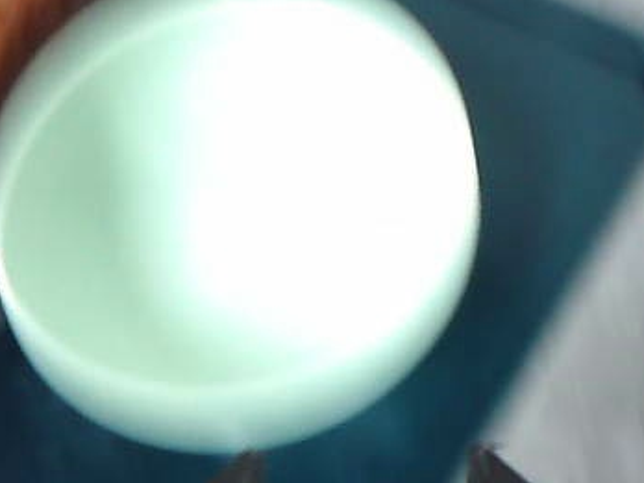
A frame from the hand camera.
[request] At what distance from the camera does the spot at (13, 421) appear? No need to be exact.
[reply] 271 mm
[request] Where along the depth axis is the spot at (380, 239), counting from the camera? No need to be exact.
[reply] 247 mm
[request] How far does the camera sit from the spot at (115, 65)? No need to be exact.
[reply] 243 mm
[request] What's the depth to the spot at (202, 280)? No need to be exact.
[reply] 262 mm
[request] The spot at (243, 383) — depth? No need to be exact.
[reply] 210 mm
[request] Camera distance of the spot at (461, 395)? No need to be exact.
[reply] 252 mm
